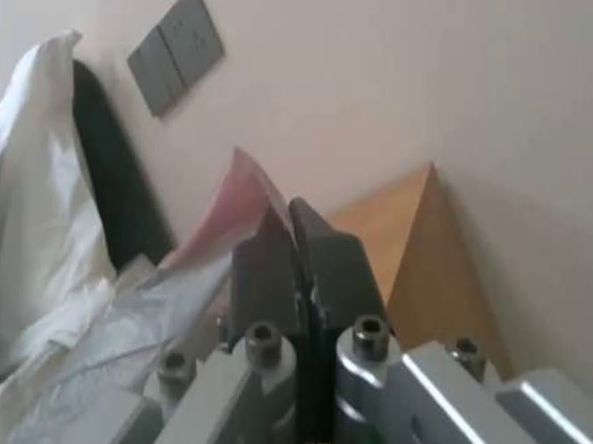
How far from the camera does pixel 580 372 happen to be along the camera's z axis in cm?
62.1

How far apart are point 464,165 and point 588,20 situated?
0.553ft

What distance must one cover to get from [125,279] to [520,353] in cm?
61.2

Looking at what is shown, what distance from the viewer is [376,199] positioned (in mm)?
607

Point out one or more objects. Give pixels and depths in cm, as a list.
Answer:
- table [402,255]: 42.4 cm

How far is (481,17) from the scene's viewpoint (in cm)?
52.2

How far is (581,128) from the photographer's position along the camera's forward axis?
1.718 ft

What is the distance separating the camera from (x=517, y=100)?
1.765 ft

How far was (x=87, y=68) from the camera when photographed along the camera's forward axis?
0.76 metres

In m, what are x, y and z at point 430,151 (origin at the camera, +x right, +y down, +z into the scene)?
(0.174, -0.070, 0.592)

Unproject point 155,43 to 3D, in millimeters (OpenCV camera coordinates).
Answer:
(-232, -220, 688)

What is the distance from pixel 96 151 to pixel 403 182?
0.54 meters

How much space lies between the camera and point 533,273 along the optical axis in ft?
1.96

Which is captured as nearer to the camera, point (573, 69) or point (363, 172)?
point (573, 69)

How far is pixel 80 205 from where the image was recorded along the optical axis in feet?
2.27

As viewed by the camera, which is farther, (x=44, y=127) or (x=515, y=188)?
(x=44, y=127)

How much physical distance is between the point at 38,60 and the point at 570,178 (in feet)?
2.54
